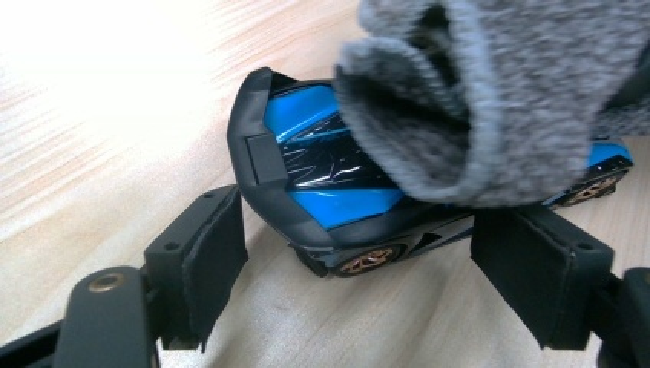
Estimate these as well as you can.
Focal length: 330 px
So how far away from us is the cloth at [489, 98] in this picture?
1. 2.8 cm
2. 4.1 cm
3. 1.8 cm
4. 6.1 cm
4. 6.1 cm
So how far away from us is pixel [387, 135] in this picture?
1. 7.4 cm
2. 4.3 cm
1. 7.4 cm
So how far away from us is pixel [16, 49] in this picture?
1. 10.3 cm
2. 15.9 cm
2. 15.9 cm
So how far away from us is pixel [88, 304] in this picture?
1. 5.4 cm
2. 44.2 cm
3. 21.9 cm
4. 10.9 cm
1. 5.4 cm
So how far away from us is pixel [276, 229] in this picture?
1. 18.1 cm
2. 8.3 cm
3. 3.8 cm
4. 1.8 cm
2. 8.3 cm
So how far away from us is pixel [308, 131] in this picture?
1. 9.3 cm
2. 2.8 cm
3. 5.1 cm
1. 9.3 cm
